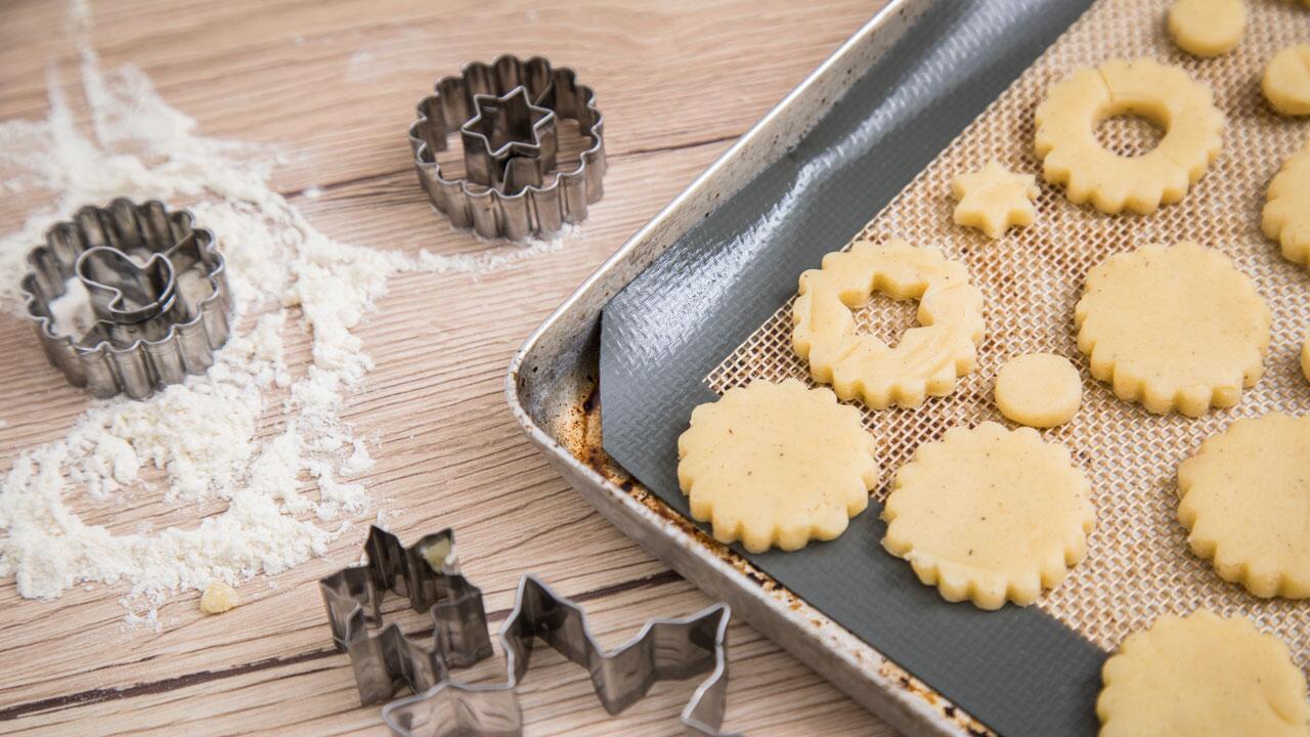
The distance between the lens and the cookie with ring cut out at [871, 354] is 0.493 m.
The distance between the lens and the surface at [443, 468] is 0.503 m.
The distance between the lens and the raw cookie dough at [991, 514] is 0.467 m.
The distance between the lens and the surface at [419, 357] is 0.525 m.
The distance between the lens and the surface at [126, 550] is 0.490 m.
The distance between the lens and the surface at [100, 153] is 0.572 m.
